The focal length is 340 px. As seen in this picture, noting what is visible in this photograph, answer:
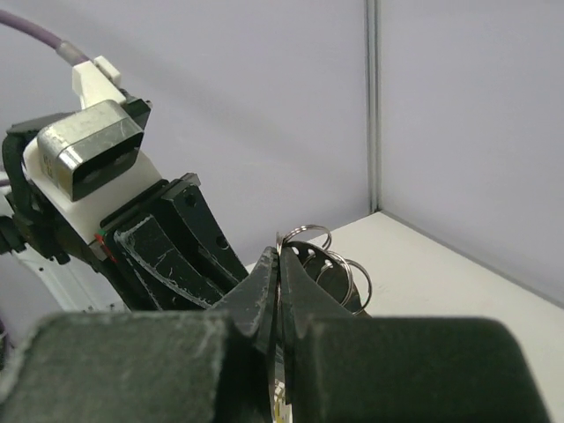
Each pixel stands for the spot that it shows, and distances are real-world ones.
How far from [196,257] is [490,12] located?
0.709 m

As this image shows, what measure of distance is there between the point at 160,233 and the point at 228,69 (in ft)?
2.115

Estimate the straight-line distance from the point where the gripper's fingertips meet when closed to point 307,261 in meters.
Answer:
0.013

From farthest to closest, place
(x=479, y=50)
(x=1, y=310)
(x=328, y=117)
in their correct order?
(x=328, y=117), (x=1, y=310), (x=479, y=50)

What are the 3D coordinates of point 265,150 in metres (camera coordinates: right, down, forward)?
(-0.044, -0.159, 0.860)

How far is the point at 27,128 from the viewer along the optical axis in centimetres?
21.3

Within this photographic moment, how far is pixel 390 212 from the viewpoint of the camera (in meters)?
1.041

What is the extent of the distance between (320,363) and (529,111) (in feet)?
2.471

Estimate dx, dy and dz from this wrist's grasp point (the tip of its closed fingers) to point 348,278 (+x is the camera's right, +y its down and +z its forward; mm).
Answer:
(30, 11, 2)

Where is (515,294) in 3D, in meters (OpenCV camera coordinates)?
(0.467, 0.163, 0.684)

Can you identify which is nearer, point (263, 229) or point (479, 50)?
point (479, 50)

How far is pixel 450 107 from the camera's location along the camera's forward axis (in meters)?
0.748

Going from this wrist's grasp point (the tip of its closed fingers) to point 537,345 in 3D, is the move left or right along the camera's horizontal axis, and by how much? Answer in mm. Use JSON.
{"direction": "right", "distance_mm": 435}

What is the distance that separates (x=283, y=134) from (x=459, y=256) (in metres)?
0.521

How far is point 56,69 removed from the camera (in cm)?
60.5

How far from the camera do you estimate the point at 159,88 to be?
0.697m

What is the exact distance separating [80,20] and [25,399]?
2.467 feet

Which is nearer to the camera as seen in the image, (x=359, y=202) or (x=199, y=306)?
(x=199, y=306)

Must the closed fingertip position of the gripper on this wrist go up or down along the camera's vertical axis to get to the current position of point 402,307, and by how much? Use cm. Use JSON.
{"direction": "down", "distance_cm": 17.3}

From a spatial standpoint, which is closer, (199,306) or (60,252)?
(199,306)

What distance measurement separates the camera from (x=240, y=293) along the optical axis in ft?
0.306

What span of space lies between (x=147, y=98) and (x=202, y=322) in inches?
29.66

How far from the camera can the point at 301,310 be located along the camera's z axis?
3.20 inches

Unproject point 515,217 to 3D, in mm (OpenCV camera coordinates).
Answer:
(476, 7, 695)

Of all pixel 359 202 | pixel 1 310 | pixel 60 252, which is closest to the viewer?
pixel 60 252

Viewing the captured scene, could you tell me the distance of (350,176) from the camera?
3.349 feet

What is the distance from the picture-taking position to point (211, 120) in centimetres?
77.0
